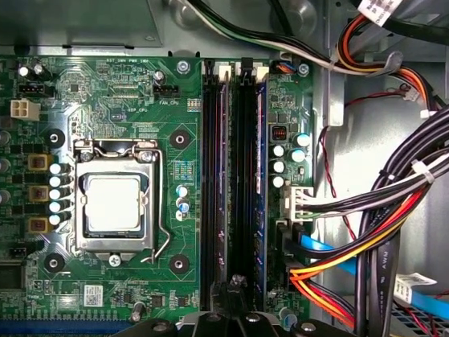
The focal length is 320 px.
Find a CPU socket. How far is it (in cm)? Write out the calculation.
Location: (116, 199)
Edges: (115, 141), (115, 252)
Size in pixels = 252 − 141 = 111 px
True size ≈ 6.6 cm
Distance from the camera = focal length × true size ÷ size in pixels = 320 × 6.6 ÷ 111 = 19.0 cm
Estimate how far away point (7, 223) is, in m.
0.190
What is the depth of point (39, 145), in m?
0.189
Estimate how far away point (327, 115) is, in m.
0.201
